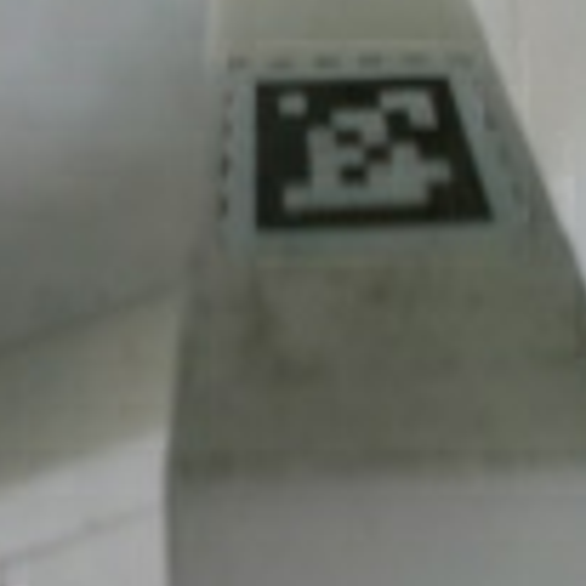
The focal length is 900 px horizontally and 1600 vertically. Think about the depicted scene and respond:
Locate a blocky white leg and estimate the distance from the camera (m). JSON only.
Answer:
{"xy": [395, 395], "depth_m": 0.063}

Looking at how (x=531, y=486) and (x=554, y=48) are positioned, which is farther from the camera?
(x=554, y=48)

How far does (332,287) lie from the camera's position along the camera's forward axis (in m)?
0.071

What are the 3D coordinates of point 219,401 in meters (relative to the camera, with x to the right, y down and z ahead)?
(-0.005, 0.004, 0.063)

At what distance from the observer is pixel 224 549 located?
2.35 inches

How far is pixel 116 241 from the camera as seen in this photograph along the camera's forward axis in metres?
0.152

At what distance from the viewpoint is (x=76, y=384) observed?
0.468ft

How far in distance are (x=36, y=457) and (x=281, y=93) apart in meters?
0.061

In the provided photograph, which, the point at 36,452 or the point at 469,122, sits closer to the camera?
the point at 469,122

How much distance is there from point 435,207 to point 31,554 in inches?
3.17

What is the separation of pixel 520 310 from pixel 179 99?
0.288ft

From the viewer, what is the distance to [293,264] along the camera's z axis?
0.239ft

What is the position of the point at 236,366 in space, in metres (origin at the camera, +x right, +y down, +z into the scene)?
(-0.004, 0.003, 0.065)

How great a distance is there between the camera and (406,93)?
92mm

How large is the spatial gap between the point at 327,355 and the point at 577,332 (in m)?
0.019

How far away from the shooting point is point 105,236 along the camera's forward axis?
0.497 ft

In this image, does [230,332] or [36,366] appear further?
[36,366]

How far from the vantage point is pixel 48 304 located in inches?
6.05
